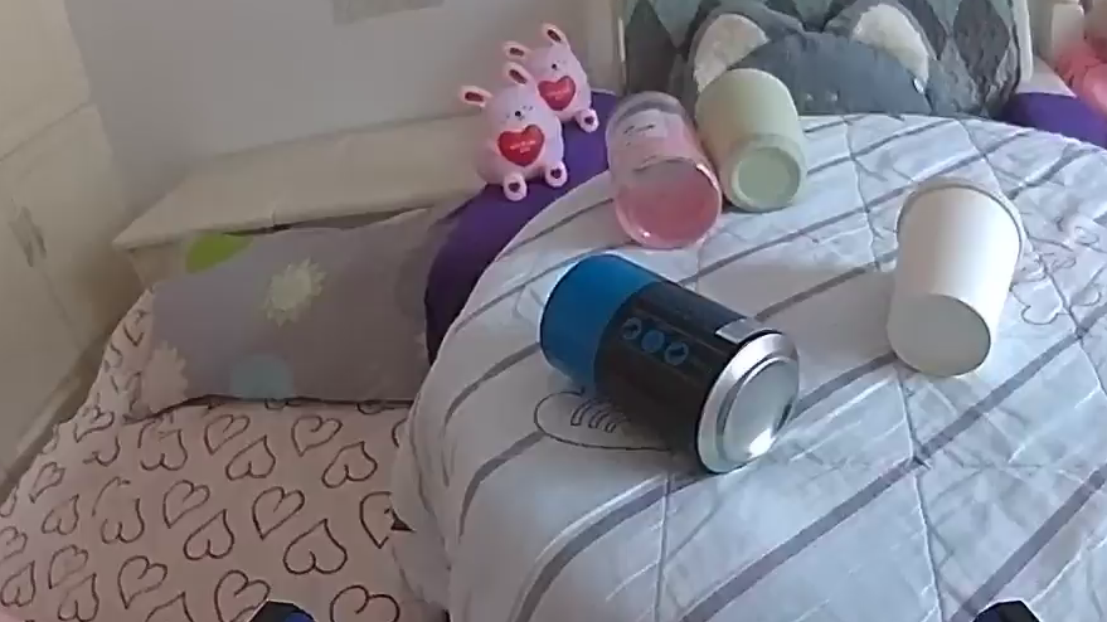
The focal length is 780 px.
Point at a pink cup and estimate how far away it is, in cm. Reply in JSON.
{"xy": [660, 169], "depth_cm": 46.9}
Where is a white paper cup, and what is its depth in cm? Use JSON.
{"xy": [953, 278], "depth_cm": 34.4}
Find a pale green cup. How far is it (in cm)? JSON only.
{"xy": [752, 144], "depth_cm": 49.0}
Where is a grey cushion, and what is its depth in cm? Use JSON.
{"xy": [821, 62], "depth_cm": 104.6}
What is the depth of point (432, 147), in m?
1.456
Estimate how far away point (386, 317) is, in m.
1.098
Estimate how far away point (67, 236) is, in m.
1.571
